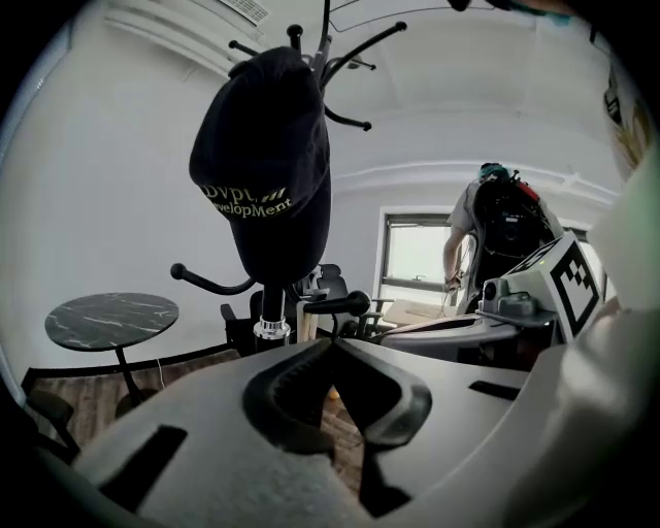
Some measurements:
- range to the dark cap @ (267, 175): 0.09 m
- camera-to-surface at (368, 228) distance: 1.85 m
- closest to lens, the surface at (353, 275) or the surface at (408, 163): the surface at (408, 163)
- range to the surface at (299, 125): 0.09 m
- the surface at (401, 263) range from camera: 1.94 m
- the dark cap @ (267, 175) ↔ the surface at (349, 208) distance: 1.99 m
